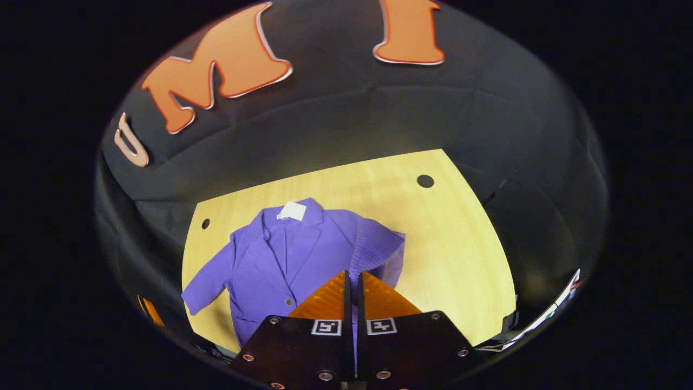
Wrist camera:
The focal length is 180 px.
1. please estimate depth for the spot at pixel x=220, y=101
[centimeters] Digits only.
23.2
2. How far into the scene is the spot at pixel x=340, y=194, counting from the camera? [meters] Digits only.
0.534
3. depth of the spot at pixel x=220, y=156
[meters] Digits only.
0.401
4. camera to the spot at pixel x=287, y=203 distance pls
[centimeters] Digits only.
52.3
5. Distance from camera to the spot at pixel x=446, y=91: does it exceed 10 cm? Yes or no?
Yes.
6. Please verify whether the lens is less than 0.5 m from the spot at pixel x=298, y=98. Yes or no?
Yes.
